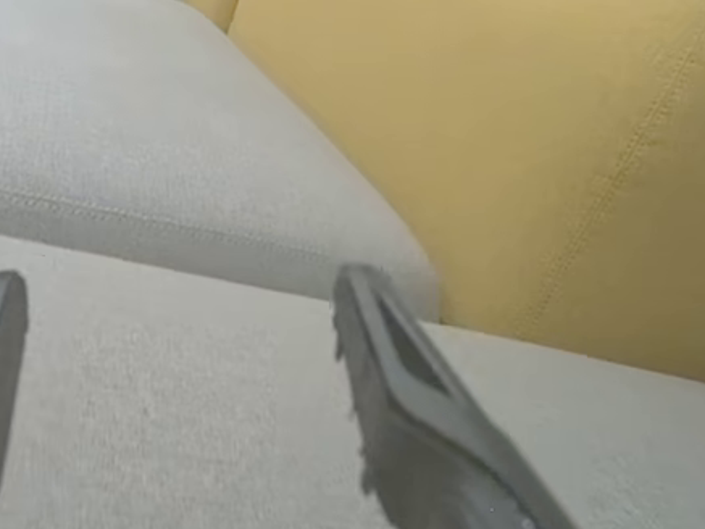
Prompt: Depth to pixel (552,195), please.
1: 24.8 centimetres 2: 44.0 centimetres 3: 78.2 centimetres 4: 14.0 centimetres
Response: 3

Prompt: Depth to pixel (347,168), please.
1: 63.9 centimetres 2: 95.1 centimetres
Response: 2

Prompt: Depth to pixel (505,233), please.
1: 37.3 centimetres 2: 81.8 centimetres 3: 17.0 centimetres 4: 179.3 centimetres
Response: 2

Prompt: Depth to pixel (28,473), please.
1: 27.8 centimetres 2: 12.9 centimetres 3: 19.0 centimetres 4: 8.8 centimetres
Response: 1

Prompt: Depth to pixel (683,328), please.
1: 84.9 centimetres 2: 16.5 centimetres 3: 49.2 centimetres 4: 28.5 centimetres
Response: 1

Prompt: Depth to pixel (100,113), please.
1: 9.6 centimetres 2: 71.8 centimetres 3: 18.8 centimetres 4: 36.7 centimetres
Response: 2

